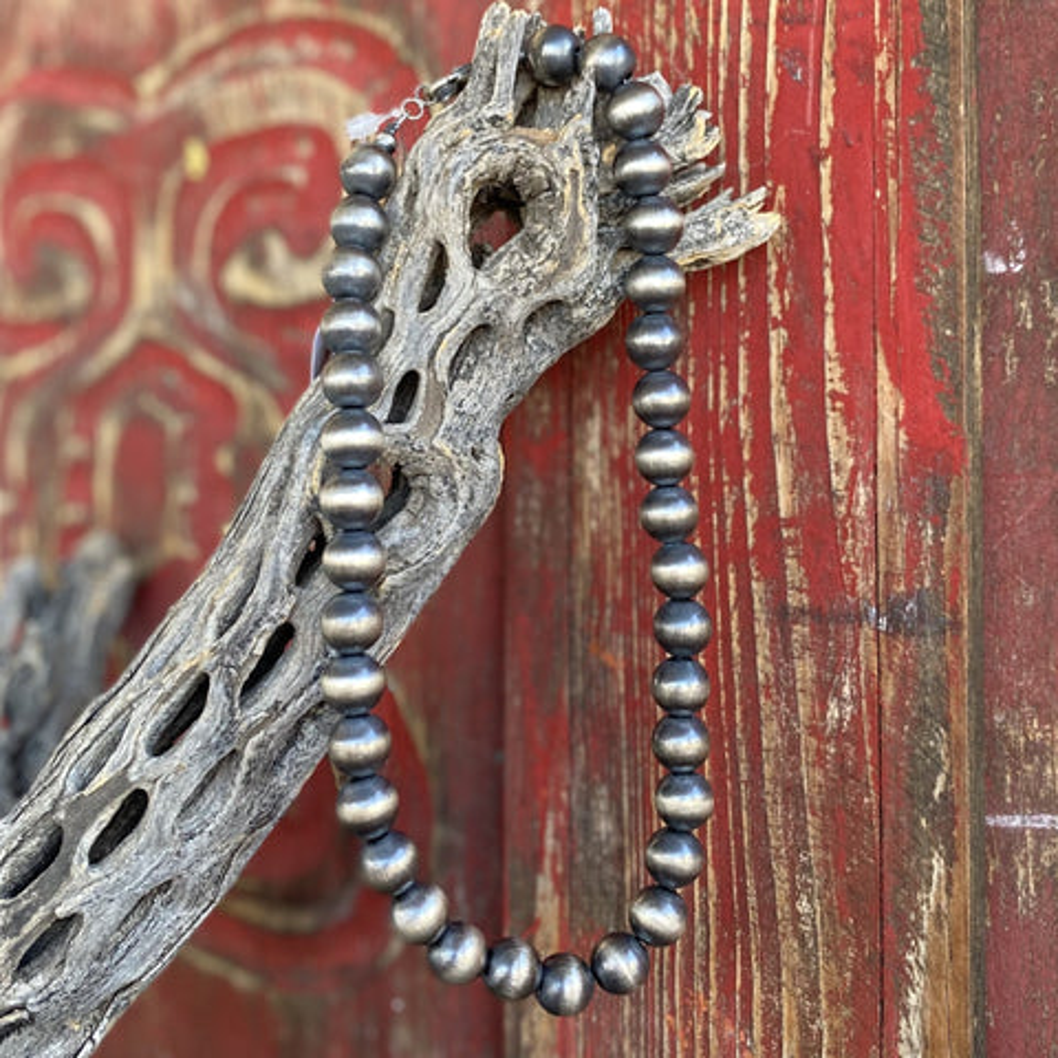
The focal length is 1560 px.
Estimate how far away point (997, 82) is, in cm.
31.8
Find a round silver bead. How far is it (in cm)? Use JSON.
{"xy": [620, 964], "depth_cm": 30.2}
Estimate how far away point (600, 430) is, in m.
0.346
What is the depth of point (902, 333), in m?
0.314
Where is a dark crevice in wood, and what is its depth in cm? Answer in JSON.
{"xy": [179, 719], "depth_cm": 30.9}
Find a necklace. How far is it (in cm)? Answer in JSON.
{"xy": [655, 516], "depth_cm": 30.7}
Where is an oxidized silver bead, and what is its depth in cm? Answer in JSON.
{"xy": [565, 984], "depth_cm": 30.0}
